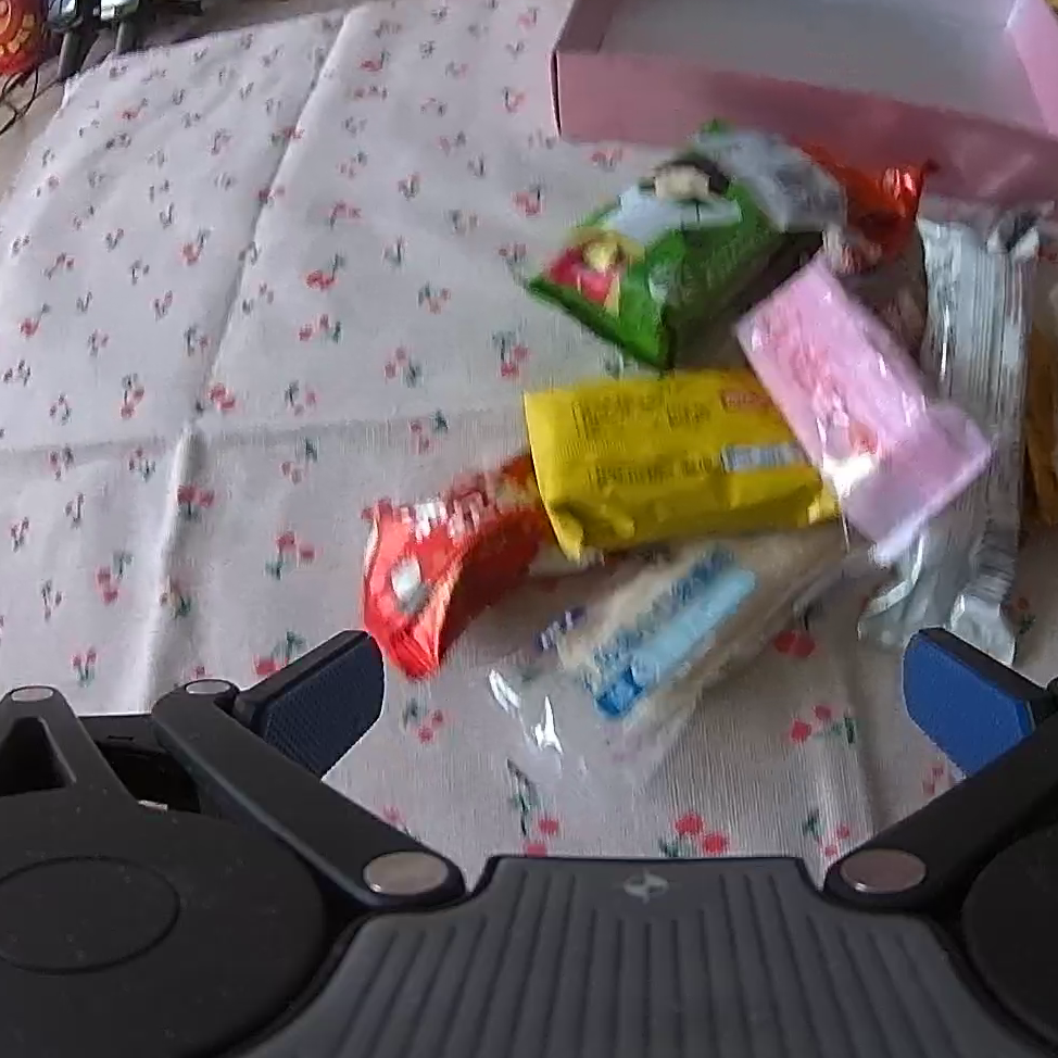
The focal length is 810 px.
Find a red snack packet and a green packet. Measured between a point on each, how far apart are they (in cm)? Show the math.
Red snack packet: at (441, 561), depth: about 20.6 cm
Green packet: at (658, 261), depth: about 24.2 cm
Offset across the image: about 10.4 cm
Depth offset = 24.2 - 20.6 = 3.6 cm
Total distance = sqrt(offset across the image^2 + depth offset^2) = sqrt(10.4^2 + 3.6^2) = 11.0 cm
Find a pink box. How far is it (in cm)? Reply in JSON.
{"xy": [869, 46], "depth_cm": 39.3}
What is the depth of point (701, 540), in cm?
22.0
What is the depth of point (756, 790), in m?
0.200
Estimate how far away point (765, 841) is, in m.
0.193
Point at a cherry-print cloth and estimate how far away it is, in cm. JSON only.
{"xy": [242, 310], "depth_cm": 28.8}
